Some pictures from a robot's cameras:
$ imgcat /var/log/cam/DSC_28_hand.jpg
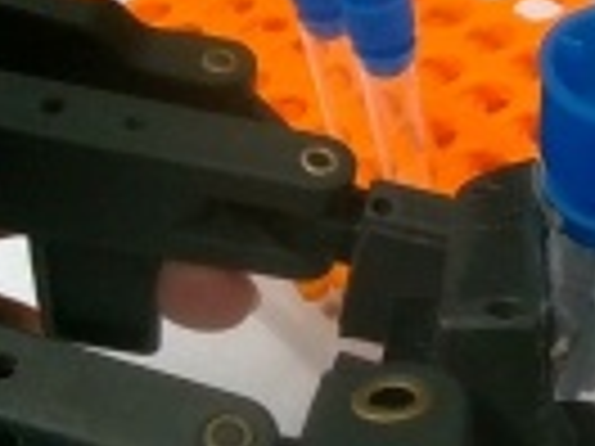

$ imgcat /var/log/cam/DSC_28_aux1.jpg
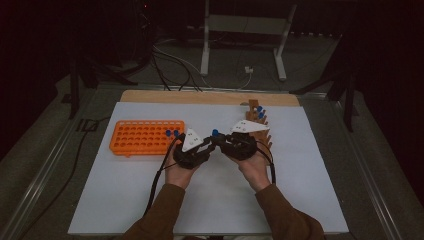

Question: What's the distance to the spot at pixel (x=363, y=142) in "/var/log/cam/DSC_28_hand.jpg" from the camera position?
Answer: 25.1 centimetres.

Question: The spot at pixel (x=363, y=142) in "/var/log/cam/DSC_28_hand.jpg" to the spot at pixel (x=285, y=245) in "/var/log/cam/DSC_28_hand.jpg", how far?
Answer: 11.0 centimetres.

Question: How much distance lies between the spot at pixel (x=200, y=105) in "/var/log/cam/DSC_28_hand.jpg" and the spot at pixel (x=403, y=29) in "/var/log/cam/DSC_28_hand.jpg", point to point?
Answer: 7.5 centimetres.

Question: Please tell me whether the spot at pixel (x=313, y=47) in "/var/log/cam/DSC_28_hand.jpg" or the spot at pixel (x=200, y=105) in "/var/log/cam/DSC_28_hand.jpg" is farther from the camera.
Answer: The spot at pixel (x=313, y=47) in "/var/log/cam/DSC_28_hand.jpg".

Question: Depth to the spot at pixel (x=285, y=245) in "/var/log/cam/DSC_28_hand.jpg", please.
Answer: 14.5 centimetres.

